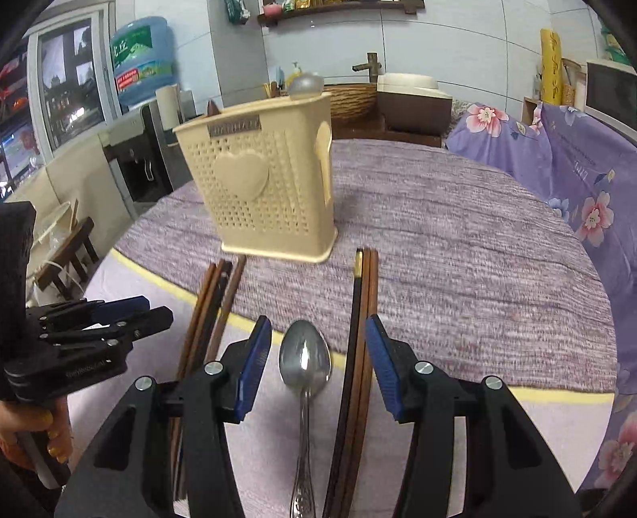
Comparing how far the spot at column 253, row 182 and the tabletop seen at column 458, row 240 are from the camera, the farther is the tabletop seen at column 458, row 240.
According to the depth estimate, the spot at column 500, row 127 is 49.0 centimetres from the camera.
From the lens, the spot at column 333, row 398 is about 14.8 centimetres away.
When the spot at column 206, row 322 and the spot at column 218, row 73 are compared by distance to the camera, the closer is the spot at column 206, row 322.
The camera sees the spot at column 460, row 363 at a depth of 15.0 centimetres.
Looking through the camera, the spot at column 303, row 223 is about 22.3 centimetres away.
